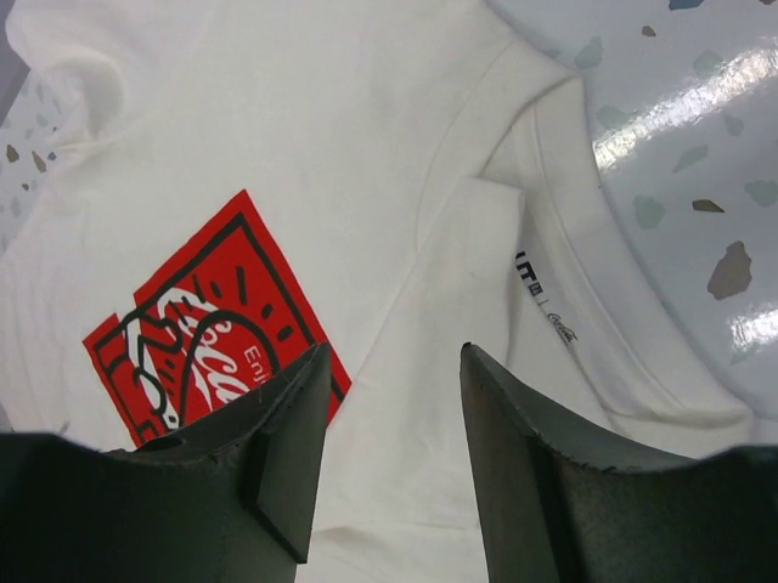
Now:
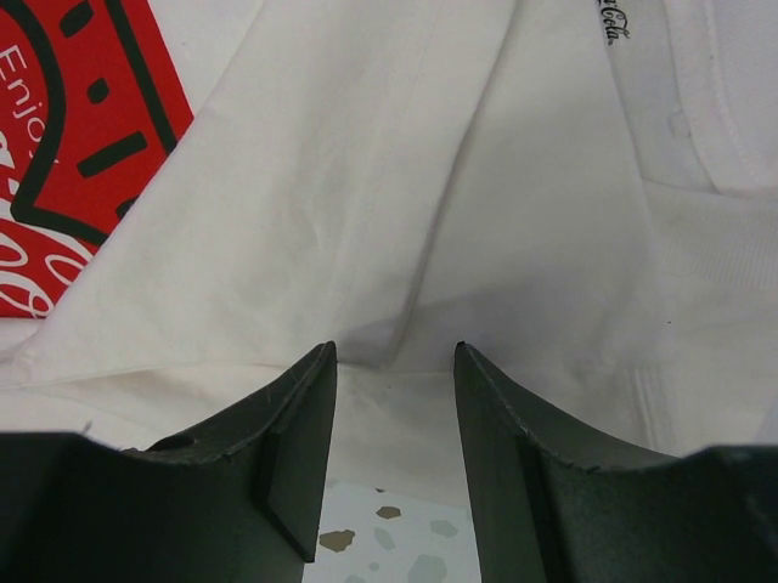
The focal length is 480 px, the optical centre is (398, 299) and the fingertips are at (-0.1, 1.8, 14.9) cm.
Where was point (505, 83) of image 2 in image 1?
[514, 364]
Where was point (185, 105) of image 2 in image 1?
[345, 373]
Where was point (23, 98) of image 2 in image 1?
[259, 371]
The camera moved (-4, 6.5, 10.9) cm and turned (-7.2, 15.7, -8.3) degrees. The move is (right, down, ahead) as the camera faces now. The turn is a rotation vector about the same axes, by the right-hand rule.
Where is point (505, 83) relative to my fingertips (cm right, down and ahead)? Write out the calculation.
Match in image 1: (514, 364)
Lens distortion: small
Corrected for the turn = (514, 364) rotated by (7.2, -15.7, 8.3) degrees = (374, 308)
Shift in y = 308 − 83 = 225 px
Pixels from centre = 308 − 299 = 9 px
Depth = (focal length × move down − pixels from centre × move ahead) ÷ shift = (480 × 6.5 − 9 × 10.9) ÷ 225 = (3120 − 98.1) ÷ 225 = 3021.9 ÷ 225 = 13.4 cm
Right of the camera = (x − centre x) × depth ÷ focal length = (505 − 398) × 13.4 ÷ 480 = 3.0 cm
Down from the camera = (y − centre y) × depth ÷ focal length = (83 − 299) × 13.4 ÷ 480 = -6.0 cm
From the fingertips = (right, down, depth) − fingertips = (3.0, -6.0, 13.4) − (-0.1, 1.8, 14.9) = (3.1, -7.8, -1.5) cm
Is that point where the fingertips would close? no
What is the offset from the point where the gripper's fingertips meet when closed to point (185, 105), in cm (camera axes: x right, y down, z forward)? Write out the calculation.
Match in image 1: (345, 373)
Lens distortion: small
Corrected for the turn = (345, 373) rotated by (7.2, -15.7, 8.3) degrees = (199, 296)
Shift in y = 296 − 105 = 191 px
Pixels from centre = 296 − 299 = -3 px
Depth = (focal length × move down − pixels from centre × move ahead) ÷ shift = (480 × 6.5 − (-3) × 10.9) ÷ 191 = (3120 − (-32.7)) ÷ 191 = 3152.7 ÷ 191 = 16.5 cm
Right of the camera ≈ -7.4 cm
Down from the camera ≈ -6.8 cm
From the fingertips = (right, down, depth) − fingertips = (-7.4, -6.8, 16.5) − (-0.1, 1.8, 14.9) = (-7.3, -8.6, 1.6) cm
Is that point where the fingertips would close? no
